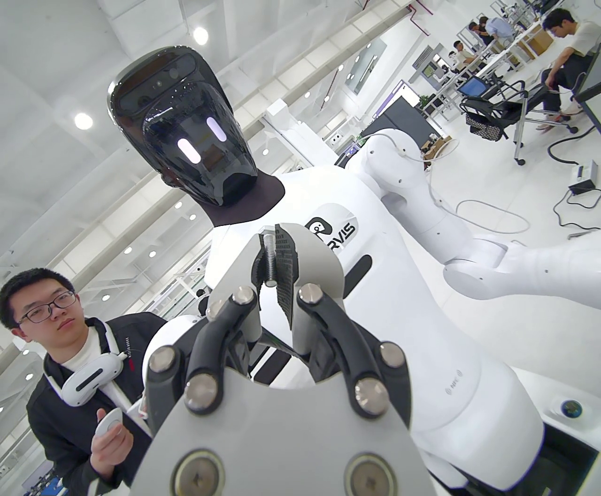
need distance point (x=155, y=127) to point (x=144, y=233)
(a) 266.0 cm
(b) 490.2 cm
(b)
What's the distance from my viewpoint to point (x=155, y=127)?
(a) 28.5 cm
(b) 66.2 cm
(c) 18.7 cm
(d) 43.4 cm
(a)
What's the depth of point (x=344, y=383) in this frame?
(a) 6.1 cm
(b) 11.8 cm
(a)
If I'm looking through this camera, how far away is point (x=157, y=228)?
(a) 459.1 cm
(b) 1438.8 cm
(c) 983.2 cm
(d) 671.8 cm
(a)
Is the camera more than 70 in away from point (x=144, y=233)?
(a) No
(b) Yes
(b)
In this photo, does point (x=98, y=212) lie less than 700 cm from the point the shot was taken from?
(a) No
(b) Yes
(b)
